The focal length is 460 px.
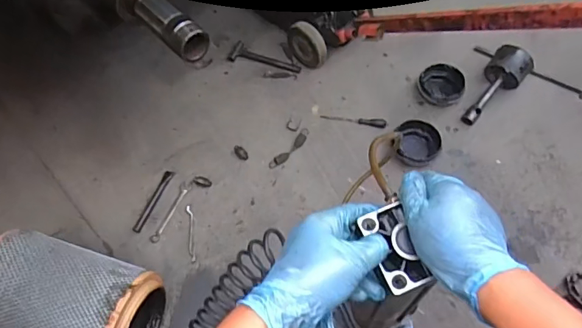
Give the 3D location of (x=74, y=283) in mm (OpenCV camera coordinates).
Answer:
(-528, 290, 1133)

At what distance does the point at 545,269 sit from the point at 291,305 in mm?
1310

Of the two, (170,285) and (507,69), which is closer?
(170,285)

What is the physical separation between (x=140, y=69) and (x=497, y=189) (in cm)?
131.6

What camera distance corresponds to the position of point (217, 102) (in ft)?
5.533

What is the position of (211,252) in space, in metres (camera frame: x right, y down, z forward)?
(-0.243, 0.269, 1.420)

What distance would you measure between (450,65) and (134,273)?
1.300m

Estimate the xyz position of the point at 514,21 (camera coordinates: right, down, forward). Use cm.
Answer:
(55.5, -35.3, 115.2)

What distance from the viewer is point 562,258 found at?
138.2 centimetres

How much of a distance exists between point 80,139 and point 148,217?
406 mm

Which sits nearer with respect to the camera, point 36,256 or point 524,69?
point 36,256

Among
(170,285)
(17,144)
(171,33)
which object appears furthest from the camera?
(17,144)

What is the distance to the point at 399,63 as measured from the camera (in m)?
1.773

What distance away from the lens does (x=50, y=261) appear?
3.828 ft

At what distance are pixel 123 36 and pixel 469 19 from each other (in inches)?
56.23

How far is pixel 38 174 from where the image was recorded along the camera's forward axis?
5.127 feet

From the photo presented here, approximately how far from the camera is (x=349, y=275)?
1.197 ft

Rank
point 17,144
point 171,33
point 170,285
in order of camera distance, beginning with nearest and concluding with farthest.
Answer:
point 171,33 → point 170,285 → point 17,144

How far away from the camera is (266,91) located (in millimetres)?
1697

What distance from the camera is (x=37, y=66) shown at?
1.697 metres

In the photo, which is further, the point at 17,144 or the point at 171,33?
the point at 17,144

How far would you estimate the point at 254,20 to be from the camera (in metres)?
1.795

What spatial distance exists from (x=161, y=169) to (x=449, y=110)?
101.8 centimetres
